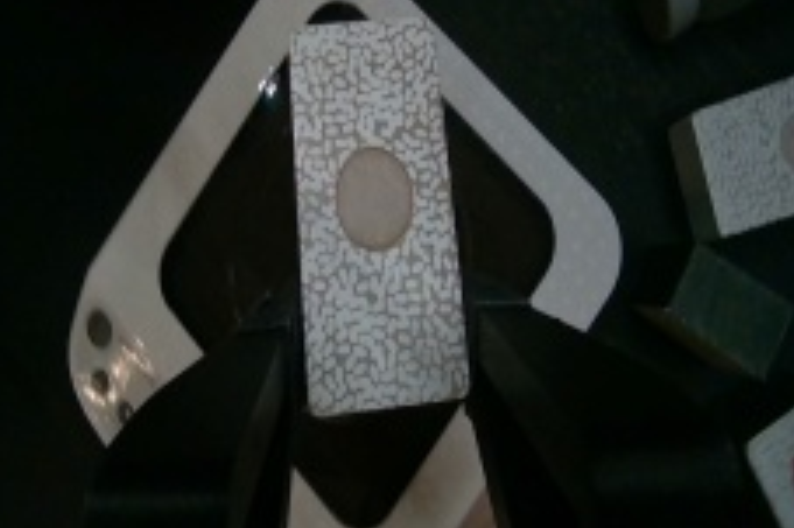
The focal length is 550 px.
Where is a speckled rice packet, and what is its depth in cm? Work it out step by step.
Position in the image: (369, 215)
Endpoints: (300, 221), (450, 210)
Apparent size = √((450 - 300)² + (221 - 210)²) = 150 px
Physical size ≈ 3.4 cm
Distance = focal length · physical size / apparent size = 550 · 3.4 / 150 = 12.5 cm
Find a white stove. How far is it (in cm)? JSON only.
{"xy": [201, 243], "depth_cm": 23.2}
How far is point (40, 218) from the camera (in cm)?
26.3
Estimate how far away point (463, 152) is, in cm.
21.3
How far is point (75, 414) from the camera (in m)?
0.249
